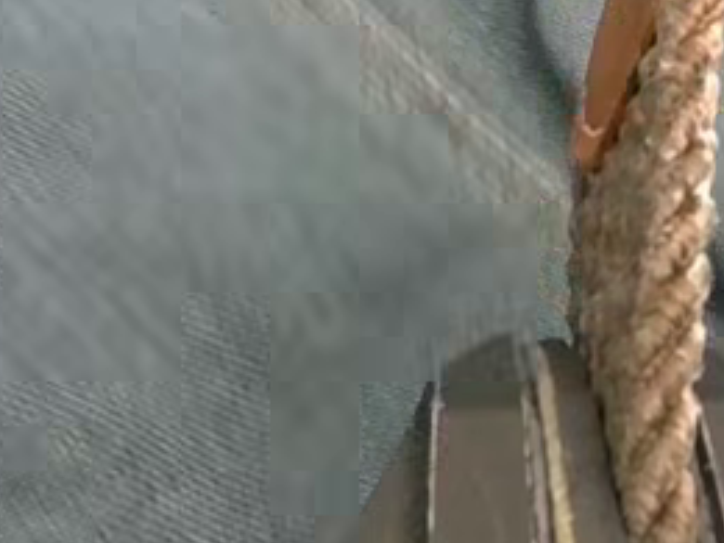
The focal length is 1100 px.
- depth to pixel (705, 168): 7.1 centimetres
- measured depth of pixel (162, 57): 15.8 centimetres
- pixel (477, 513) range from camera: 6.4 centimetres
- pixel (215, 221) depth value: 13.9 centimetres
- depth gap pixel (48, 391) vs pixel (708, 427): 5.1 centimetres
